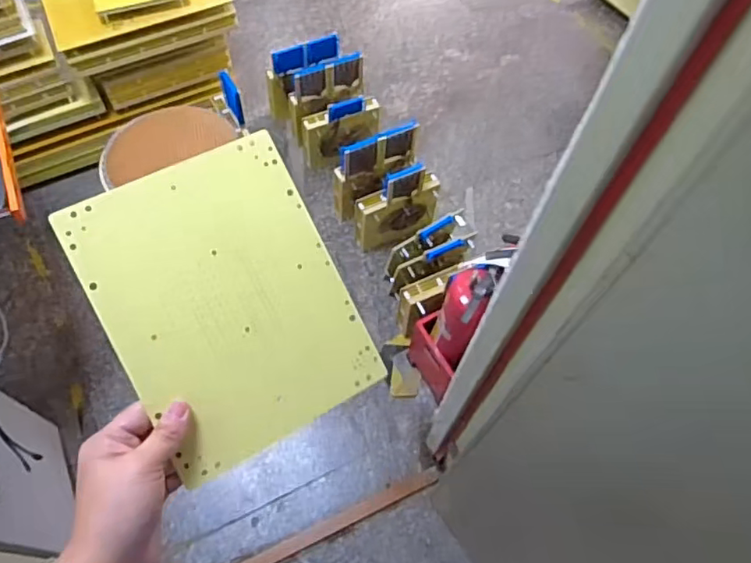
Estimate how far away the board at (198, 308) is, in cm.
48.9
